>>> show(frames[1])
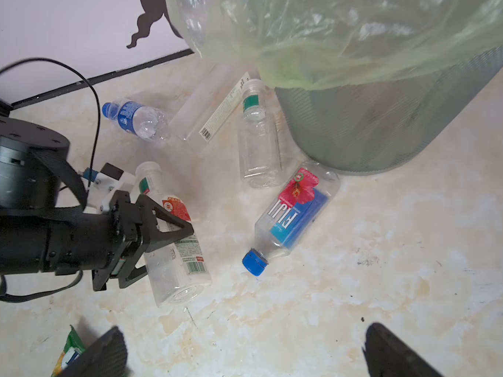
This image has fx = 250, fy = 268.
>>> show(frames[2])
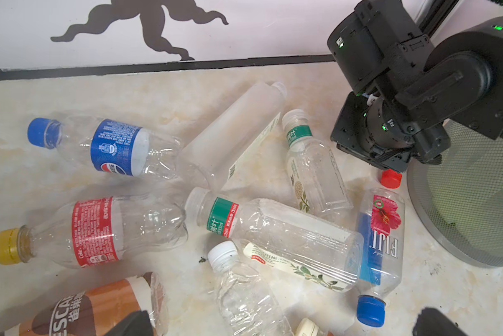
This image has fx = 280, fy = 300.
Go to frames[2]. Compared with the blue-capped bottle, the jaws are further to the right in the image.
